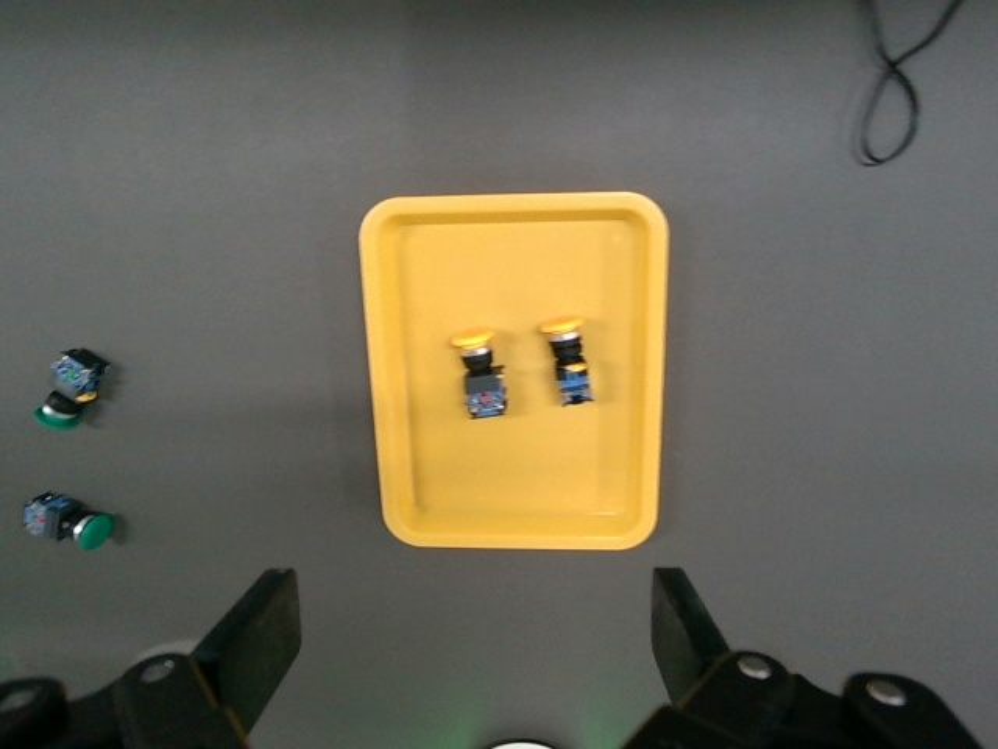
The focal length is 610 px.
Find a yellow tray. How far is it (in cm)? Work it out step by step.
Location: (546, 475)
Edges: (513, 195), (513, 546)
Apparent size = 546 − 195 = 351 px
True size ≈ 33.1 cm
Depth = focal length × true size ÷ apparent size = 610 × 33.1 ÷ 351 = 57.5 cm
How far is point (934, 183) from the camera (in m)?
0.504
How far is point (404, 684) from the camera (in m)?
0.680
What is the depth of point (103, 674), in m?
0.715
